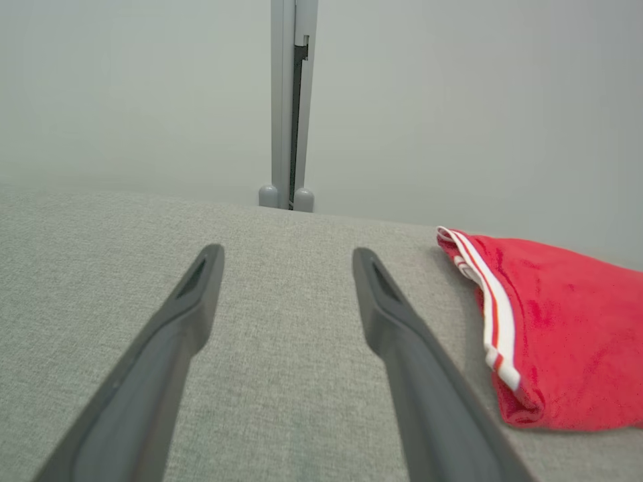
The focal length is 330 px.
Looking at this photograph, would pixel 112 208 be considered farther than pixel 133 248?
Yes

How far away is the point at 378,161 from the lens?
59.1 centimetres

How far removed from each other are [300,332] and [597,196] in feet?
2.057

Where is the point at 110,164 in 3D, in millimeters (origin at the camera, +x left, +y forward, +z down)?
(438, 639, -161)

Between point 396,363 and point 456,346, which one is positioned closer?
point 396,363

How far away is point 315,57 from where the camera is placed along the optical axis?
50.2cm

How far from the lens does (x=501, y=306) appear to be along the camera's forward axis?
0.218 meters

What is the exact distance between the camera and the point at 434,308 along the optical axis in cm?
25.0

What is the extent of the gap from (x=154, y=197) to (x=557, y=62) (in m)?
0.582

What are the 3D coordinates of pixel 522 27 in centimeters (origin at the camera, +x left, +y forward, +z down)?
(-27.6, 45.8, -29.4)

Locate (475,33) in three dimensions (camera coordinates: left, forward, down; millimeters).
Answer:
(-216, 467, -292)

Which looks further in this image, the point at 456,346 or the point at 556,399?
the point at 456,346

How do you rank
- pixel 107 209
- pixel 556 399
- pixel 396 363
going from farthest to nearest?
pixel 107 209 > pixel 556 399 > pixel 396 363

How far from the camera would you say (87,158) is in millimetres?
635

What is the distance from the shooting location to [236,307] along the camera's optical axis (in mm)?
228

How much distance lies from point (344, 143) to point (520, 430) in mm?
485

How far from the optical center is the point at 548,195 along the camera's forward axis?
23.46 inches

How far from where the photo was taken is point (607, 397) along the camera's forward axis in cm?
18.2

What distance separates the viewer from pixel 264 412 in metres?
0.171

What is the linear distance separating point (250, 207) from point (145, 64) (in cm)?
37.6

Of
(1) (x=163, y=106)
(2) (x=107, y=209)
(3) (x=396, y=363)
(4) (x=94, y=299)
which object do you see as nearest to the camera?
(3) (x=396, y=363)

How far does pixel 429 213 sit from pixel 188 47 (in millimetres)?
512

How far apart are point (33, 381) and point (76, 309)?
55 millimetres
